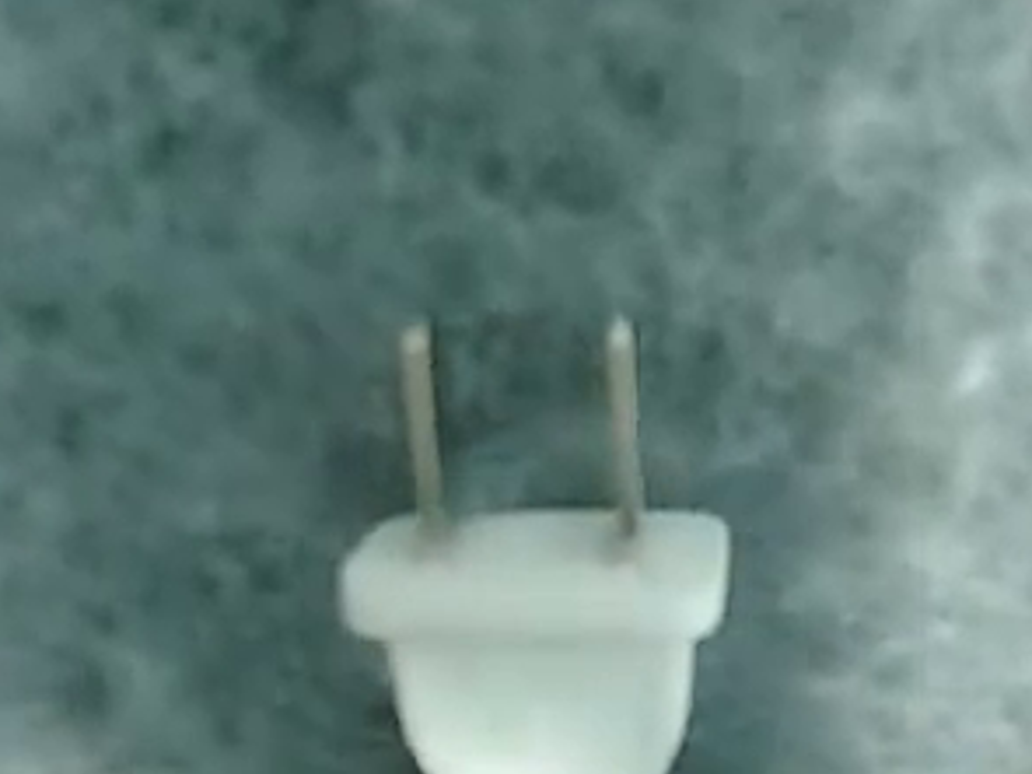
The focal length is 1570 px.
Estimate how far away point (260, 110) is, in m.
0.095
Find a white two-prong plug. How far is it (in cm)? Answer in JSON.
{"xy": [536, 632], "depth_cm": 10.1}
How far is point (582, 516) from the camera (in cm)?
10.5
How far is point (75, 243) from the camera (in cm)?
9.8
